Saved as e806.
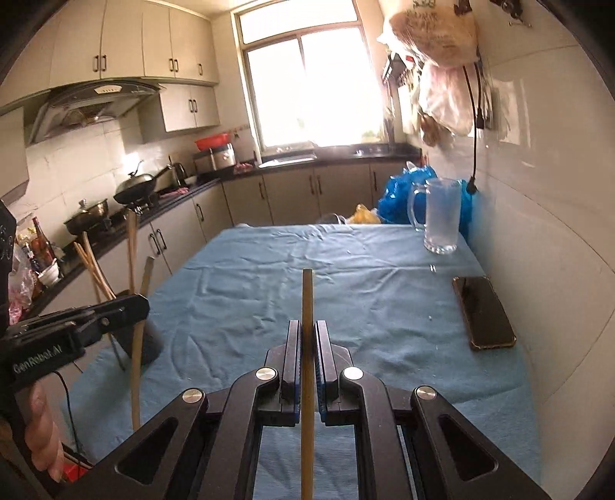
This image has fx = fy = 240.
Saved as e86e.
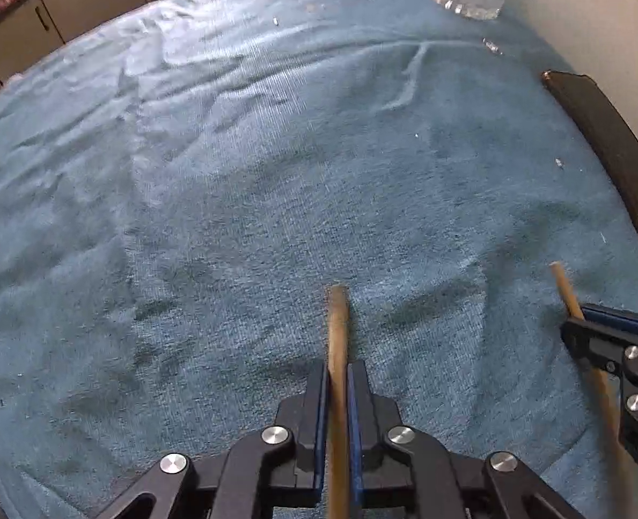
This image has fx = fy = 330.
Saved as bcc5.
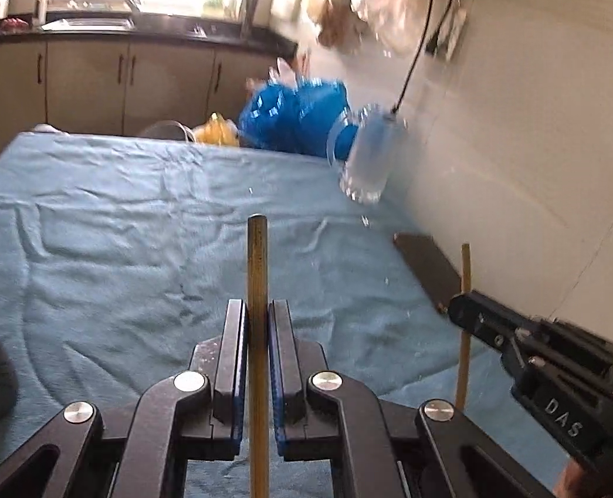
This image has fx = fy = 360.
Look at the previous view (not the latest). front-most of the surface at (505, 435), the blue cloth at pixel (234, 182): the surface at (505, 435)
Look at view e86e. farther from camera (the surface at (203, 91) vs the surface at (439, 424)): the surface at (203, 91)
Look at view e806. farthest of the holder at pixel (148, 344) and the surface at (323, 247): the surface at (323, 247)
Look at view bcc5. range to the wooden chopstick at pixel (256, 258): 5.1in
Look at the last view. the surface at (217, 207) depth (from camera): 19.1in
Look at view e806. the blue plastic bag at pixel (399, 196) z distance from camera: 29.4in
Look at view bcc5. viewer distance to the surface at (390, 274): 19.1in
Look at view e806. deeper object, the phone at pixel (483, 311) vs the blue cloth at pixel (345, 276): the blue cloth
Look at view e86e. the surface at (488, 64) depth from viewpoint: 8.2in
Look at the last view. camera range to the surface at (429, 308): 17.8in
